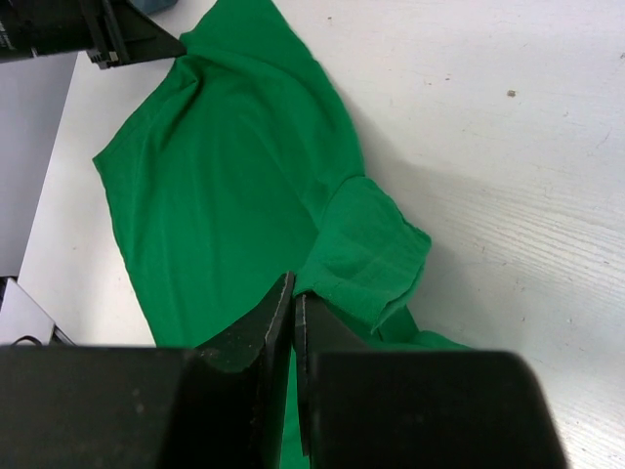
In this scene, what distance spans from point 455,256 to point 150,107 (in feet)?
1.516

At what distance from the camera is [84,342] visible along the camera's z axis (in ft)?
1.936

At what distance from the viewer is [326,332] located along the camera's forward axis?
89 mm

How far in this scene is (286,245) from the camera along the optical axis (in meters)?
0.403

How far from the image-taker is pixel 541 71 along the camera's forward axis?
0.298 metres

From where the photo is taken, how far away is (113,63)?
1.381 ft

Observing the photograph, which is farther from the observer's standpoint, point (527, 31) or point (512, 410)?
point (527, 31)

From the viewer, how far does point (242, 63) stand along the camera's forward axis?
1.448 ft

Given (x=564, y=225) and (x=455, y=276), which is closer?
(x=564, y=225)

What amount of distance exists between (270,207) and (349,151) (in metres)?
0.109

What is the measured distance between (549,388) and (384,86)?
0.291 m

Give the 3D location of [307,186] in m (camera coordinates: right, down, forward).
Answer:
(-0.006, -0.054, 0.382)

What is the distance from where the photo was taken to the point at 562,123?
11.34 inches

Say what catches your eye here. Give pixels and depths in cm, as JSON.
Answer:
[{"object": "green t-shirt", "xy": [225, 186], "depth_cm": 45.5}]

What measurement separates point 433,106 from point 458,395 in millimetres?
348

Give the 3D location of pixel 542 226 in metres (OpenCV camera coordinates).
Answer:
(0.176, -0.011, 0.290)

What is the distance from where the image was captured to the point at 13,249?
73.7 centimetres

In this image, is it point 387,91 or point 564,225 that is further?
point 387,91
